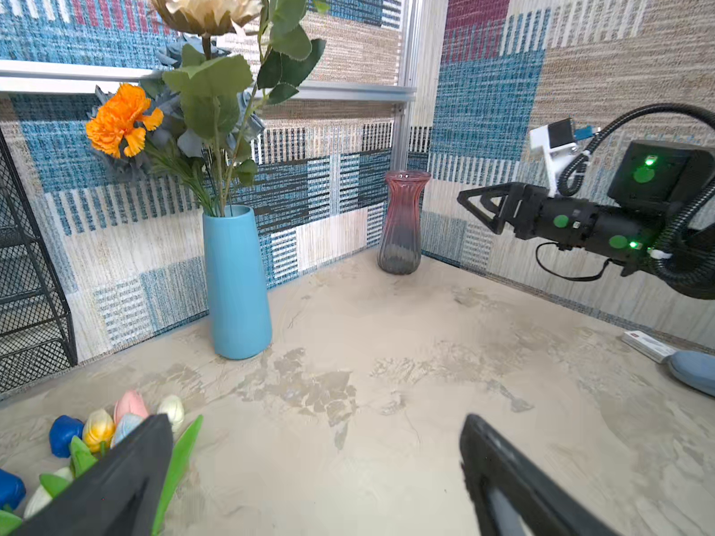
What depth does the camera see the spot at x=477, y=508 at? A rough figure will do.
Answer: Approximately 9 centimetres
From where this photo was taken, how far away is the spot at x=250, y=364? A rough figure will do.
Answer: Approximately 46 centimetres
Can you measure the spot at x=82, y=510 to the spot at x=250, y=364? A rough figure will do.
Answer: Approximately 43 centimetres
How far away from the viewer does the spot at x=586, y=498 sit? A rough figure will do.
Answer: Approximately 35 centimetres
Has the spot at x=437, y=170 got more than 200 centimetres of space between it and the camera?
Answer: Nope
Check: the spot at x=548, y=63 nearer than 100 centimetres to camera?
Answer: Yep
